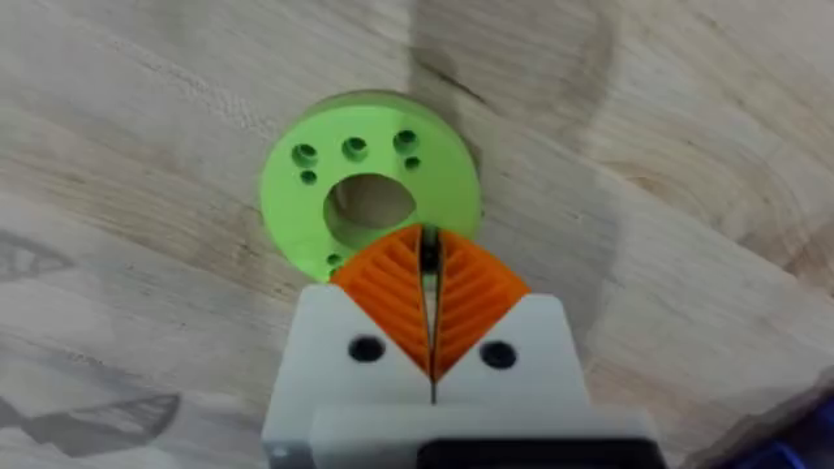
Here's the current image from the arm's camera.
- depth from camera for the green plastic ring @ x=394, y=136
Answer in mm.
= 177
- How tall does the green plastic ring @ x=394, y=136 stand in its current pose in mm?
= 24
